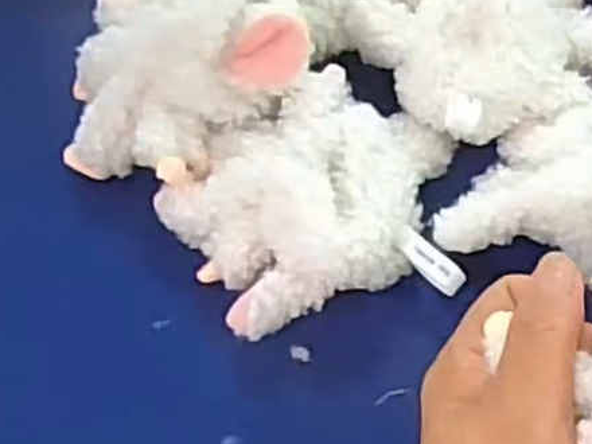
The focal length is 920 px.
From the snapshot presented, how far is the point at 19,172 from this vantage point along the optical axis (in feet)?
1.552

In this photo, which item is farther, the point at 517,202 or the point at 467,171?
the point at 467,171

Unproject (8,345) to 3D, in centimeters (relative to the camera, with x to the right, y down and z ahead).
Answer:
(-12.3, 5.5, 43.6)

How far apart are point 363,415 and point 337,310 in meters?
0.049

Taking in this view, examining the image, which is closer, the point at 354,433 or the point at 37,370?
the point at 354,433

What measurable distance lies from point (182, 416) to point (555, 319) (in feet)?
0.596

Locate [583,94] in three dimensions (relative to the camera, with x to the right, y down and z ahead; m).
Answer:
(0.134, -0.060, 0.418)

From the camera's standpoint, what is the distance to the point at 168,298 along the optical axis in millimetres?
433

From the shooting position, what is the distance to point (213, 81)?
422 mm

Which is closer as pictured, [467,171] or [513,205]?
[513,205]

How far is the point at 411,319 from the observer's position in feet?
1.324

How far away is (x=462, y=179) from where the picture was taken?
430mm

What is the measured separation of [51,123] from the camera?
0.490 m

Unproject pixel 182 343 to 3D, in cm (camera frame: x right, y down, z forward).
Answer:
(-4.9, 5.4, 42.4)

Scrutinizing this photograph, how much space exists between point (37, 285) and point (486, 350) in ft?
0.735

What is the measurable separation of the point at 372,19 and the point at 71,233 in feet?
0.558

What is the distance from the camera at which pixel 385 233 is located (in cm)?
39.0

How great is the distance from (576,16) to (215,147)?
0.599ft

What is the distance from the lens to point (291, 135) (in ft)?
1.373

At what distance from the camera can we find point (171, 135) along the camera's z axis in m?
0.426

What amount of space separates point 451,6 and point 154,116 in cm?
14.1
